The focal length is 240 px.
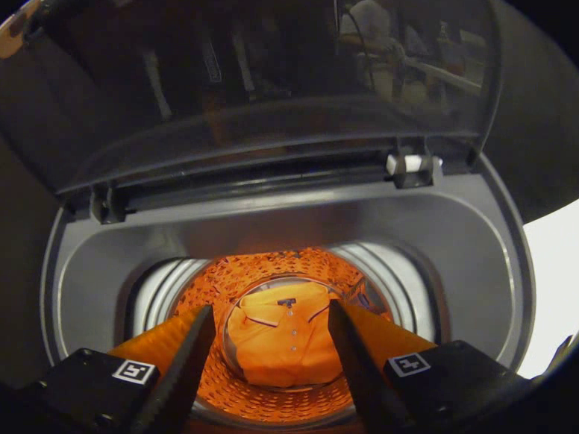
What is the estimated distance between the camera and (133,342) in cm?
8.2

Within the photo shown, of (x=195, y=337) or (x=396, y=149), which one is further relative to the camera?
(x=396, y=149)

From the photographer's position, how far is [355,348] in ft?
0.308

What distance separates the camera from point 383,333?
0.331 ft

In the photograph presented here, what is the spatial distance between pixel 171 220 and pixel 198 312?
0.068m

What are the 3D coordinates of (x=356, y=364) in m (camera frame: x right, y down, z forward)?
(0.032, 0.077, 0.086)

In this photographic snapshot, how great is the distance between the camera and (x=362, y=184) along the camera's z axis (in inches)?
5.27

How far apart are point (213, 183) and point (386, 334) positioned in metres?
0.139

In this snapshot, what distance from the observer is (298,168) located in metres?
0.140

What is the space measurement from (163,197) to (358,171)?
0.411ft

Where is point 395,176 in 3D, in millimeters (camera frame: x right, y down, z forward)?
(63, -27, 130)

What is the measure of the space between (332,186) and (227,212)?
0.202ft

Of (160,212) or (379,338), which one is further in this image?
(160,212)

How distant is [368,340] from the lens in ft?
0.316

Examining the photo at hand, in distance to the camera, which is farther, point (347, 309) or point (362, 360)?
point (347, 309)

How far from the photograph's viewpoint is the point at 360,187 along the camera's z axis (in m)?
0.133

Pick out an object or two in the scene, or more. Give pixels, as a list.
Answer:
- open top-loading washing machine [459, 248]
- drum [268, 403]
- folded orange shirt [286, 343]
- tinted transparent lid [247, 71]

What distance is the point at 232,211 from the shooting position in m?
0.132
